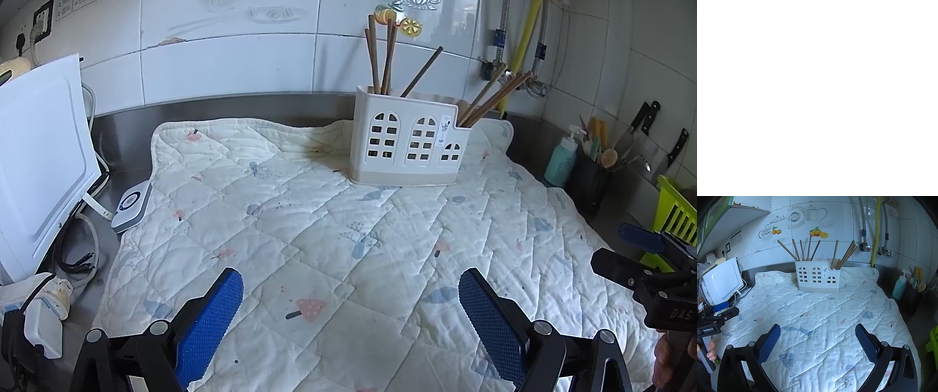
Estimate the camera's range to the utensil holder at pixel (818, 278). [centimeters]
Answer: 38.5cm
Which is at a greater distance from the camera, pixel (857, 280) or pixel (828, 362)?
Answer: pixel (857, 280)
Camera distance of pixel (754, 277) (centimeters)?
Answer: 56.7cm
